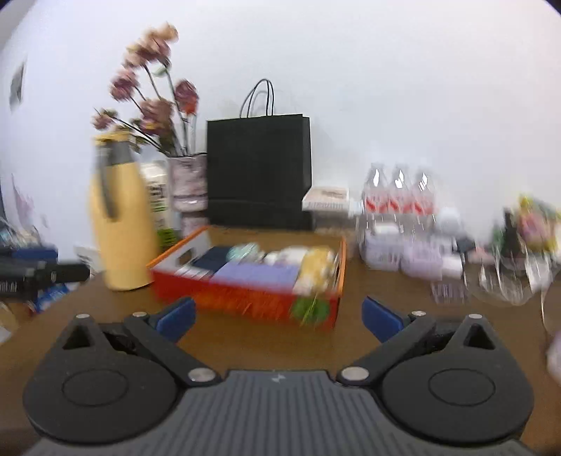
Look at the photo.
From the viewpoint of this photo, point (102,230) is 40.8 cm away.
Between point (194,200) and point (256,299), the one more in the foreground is point (256,299).
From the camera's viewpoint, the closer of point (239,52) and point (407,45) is point (407,45).
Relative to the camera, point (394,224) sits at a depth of 55.5 cm.
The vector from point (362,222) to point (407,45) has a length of 46.7 cm.
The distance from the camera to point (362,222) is 57.6 cm.
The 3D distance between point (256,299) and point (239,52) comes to 62.1 cm.
